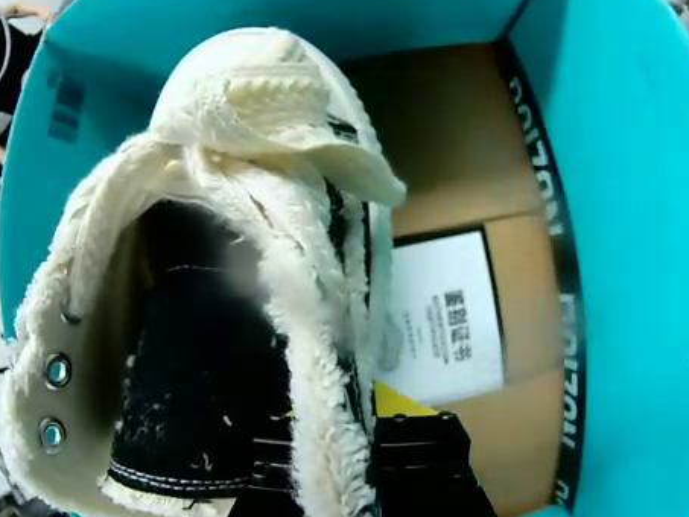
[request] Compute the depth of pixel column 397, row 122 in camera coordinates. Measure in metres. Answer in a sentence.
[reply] The distance between the lens and pixel column 397, row 122 is 0.208 m.
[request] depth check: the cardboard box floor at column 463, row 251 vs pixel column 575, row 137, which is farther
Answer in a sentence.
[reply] Between the cardboard box floor at column 463, row 251 and pixel column 575, row 137, the object deeper in the scene is the cardboard box floor at column 463, row 251.
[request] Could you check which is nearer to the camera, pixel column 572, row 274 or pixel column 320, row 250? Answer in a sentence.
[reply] Weighing pixel column 572, row 274 against pixel column 320, row 250 for camera distance, the nearer is pixel column 320, row 250.
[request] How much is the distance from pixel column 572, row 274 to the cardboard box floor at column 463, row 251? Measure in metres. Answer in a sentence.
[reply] The actual distance between pixel column 572, row 274 and the cardboard box floor at column 463, row 251 is close to 0.075 m.
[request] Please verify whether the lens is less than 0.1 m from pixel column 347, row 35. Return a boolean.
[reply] false
